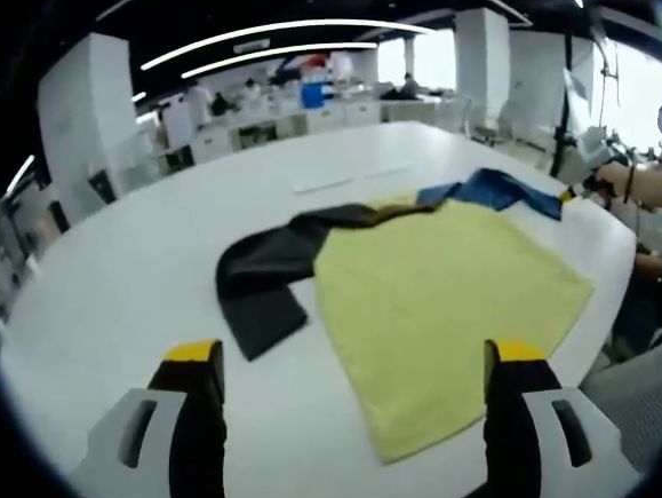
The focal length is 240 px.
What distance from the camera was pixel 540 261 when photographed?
0.27 metres

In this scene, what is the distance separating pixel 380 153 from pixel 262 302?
23.15 inches

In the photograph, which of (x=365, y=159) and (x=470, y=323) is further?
(x=365, y=159)

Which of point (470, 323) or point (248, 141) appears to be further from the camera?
point (248, 141)

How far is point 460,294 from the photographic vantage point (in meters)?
0.26

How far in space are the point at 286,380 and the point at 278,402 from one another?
0.081 ft

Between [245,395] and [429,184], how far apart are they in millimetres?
512

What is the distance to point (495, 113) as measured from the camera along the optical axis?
3039 millimetres

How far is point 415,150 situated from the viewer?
69.8cm

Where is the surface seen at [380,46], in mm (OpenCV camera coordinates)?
(1194, -5459, 4790)

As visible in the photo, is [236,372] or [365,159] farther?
[365,159]

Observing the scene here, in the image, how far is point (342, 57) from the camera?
4842 millimetres

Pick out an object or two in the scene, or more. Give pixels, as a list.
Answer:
- worktop (126, 269)

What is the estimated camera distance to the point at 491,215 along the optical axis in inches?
14.36

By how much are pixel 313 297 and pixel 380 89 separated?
4527mm

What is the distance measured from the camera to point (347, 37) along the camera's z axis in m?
4.57

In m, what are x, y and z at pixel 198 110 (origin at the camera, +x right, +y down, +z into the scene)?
(-2.375, -2.353, 3.279)

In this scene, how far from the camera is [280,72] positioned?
4790 mm
